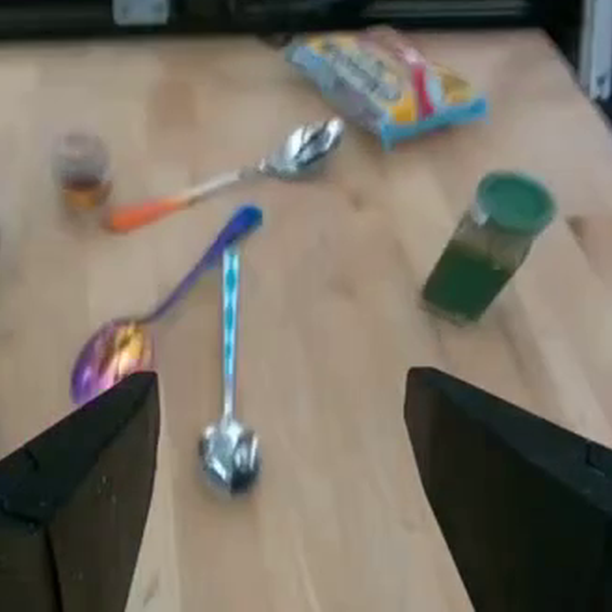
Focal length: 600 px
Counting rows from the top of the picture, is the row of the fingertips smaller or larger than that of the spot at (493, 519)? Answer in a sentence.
The row number is smaller for the fingertips.
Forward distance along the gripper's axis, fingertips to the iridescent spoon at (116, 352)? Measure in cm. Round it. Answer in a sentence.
Along where the gripper points, the separation between its tips and the iridescent spoon at (116, 352) is 25 cm.
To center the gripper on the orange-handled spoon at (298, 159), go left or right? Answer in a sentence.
Relative to my fingers, the orange-handled spoon at (298, 159) is on my right.
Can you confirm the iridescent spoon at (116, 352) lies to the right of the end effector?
No.
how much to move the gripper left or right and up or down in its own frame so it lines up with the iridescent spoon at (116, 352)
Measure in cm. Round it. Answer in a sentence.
The in-plane displacement from the gripper axis to the iridescent spoon at (116, 352) amounts to 8 cm left and 12 cm down.
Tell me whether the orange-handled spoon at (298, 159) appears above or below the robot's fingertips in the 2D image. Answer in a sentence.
The orange-handled spoon at (298, 159) appears above the robot's fingertips in the 2D image.
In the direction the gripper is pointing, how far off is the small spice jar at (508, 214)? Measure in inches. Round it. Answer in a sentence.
The approach depth from the fingertips to the small spice jar at (508, 214) is about 9 in.
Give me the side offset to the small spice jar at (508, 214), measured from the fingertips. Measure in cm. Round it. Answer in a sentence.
Laterally, the small spice jar at (508, 214) lies away from the gripper tips by 15 cm right.
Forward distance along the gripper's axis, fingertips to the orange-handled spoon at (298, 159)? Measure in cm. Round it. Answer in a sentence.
Projected onto the approach axis, the distance from the fingertips to the orange-handled spoon at (298, 159) comes to 39 cm.
